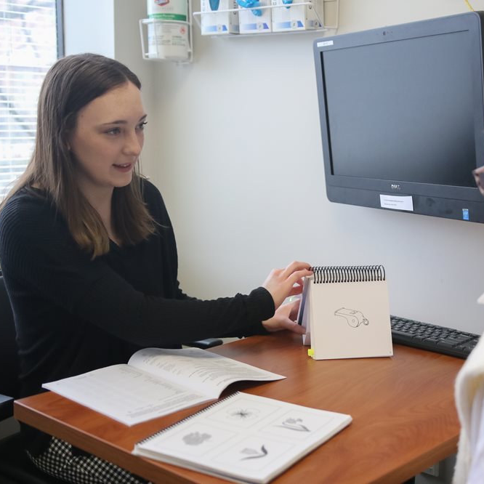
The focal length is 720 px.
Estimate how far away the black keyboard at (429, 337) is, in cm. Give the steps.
Opposite edges: (391, 326), (475, 345)
Actual span ~ 20.5 cm
Apparent span = sqrt((475 - 391)**2 + (345 - 326)**2) = 86 px
Distance from the camera = focal length * actual span / apparent span = 720 * 20.5 / 86 = 171.6 cm
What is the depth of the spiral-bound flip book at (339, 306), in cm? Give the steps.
Opposite edges: (297, 317), (390, 317)
Actual span ~ 21.1 cm
Apparent span = 390 - 297 = 93 px
Distance from the camera = focal length * actual span / apparent span = 720 * 21.1 / 93 = 163.4 cm
